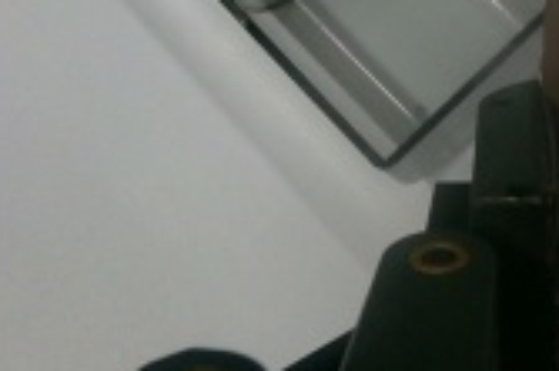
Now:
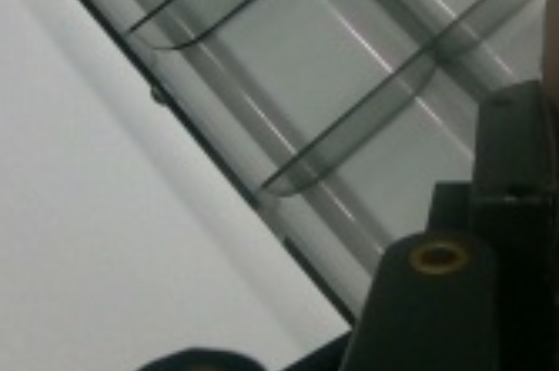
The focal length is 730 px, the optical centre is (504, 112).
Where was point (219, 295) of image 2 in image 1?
[192, 123]
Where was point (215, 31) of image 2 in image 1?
out of view
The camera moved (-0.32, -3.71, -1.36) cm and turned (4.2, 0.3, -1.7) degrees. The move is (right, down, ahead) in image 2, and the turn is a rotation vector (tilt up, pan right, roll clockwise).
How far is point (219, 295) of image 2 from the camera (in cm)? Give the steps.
Same point in image 1: (192, 123)
Lens distortion: small
Without the rotation = (192, 123) rotated by (-4.2, -0.3, 1.7) degrees = (185, 167)
Shift in y = 167 − 295 = -128 px
Pixels from centre = 167 − 112 = 55 px
Depth = (focal length × move down − pixels from centre × move ahead) ÷ shift = (730 × (-3.71) − 55 × (-1.36)) ÷ (-128) = (-2708.3 − (-74.8)) ÷ (-128) = -2633.5 ÷ (-128) = 20.6 cm
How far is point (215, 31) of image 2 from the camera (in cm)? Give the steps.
Same point in image 1: out of view, so can't triangulate
Depth by eye ≈ 22.2 cm
